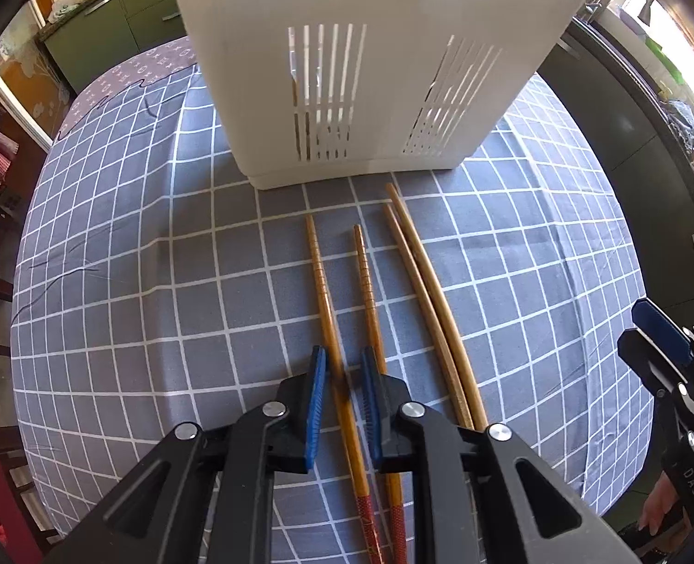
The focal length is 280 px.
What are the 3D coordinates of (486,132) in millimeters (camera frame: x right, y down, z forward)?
(75, -80, 124)

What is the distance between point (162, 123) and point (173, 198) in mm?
80

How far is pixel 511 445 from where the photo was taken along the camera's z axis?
6.0 cm

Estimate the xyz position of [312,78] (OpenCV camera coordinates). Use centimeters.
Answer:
(-1.1, -7.0, 7.8)

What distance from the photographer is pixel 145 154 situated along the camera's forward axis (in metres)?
0.148

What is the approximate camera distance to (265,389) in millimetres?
123

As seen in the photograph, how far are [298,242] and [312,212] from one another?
18 millimetres

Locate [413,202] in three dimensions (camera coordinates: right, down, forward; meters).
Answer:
(0.037, -0.045, 0.153)

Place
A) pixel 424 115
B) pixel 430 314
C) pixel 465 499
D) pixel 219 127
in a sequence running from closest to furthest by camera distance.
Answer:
1. pixel 465 499
2. pixel 424 115
3. pixel 430 314
4. pixel 219 127

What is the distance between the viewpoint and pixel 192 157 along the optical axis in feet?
0.490

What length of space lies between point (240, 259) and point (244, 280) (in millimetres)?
11

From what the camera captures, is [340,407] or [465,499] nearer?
[465,499]

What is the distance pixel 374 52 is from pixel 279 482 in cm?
18.4

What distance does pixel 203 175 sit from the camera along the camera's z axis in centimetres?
14.7

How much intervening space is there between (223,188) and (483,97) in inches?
5.64

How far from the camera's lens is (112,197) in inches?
5.46

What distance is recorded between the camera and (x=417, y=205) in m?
0.153

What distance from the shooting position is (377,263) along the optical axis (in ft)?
0.468

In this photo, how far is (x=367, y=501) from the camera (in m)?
0.110

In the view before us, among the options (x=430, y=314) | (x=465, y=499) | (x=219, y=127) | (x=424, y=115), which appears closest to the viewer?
(x=465, y=499)

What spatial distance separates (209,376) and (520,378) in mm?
168

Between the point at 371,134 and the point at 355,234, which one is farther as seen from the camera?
the point at 355,234

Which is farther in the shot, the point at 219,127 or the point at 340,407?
the point at 219,127
